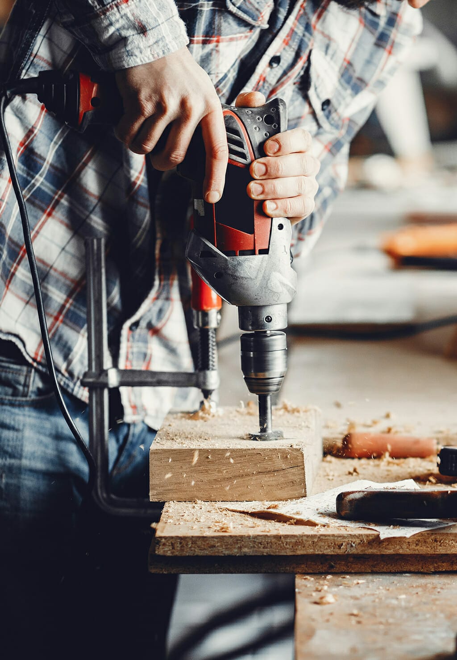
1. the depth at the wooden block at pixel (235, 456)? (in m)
Maybe 0.974 m.
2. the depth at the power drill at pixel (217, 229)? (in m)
Maybe 0.986 m.
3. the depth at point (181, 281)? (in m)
Maybe 1.212 m.
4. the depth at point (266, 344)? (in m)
Maybe 0.994 m.
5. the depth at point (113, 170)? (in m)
Maybe 1.148 m.
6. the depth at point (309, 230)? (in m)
Maybe 1.313 m.
